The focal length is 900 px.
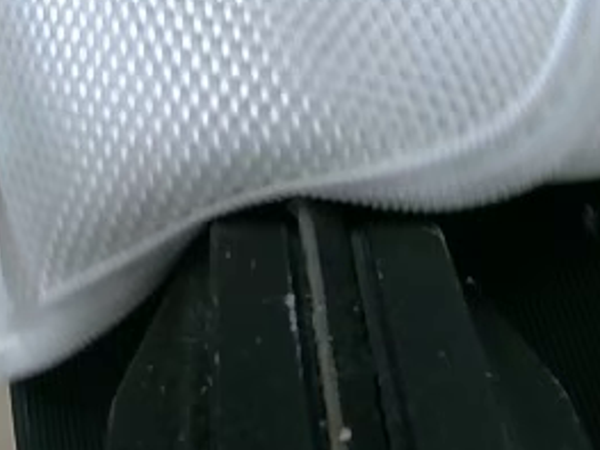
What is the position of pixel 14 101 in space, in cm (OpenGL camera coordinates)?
(-2.7, 1.1, -8.0)

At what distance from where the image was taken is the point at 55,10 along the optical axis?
0.077 m

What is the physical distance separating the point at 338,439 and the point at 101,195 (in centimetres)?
3.0

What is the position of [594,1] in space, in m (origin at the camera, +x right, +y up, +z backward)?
(0.026, 0.020, -0.078)

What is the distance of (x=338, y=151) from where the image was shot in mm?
72

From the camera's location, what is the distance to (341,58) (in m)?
0.072

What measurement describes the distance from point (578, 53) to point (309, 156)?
25mm

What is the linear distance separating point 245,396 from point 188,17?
32 mm

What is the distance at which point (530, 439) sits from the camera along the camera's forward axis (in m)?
0.067

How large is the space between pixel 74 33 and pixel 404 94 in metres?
0.030

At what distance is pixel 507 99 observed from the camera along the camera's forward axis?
0.074 metres

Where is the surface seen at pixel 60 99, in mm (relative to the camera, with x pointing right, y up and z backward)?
(-21, 11, -77)

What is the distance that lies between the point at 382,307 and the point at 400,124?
0.015m

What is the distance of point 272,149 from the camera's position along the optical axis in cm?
7.2

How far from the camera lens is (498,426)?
6.2cm

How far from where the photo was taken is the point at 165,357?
0.071 m

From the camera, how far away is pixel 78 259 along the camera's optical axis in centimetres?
7.8
